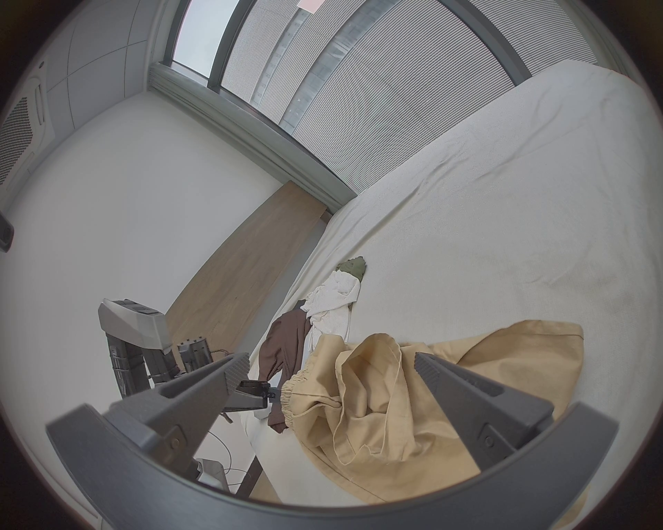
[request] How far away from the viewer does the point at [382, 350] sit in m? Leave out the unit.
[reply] 0.233
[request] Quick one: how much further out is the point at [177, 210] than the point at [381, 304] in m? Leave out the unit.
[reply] 0.512
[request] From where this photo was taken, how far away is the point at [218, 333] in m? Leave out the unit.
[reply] 0.779
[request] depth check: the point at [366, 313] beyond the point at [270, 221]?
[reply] No.
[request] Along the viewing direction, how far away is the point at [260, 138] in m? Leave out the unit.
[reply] 1.081
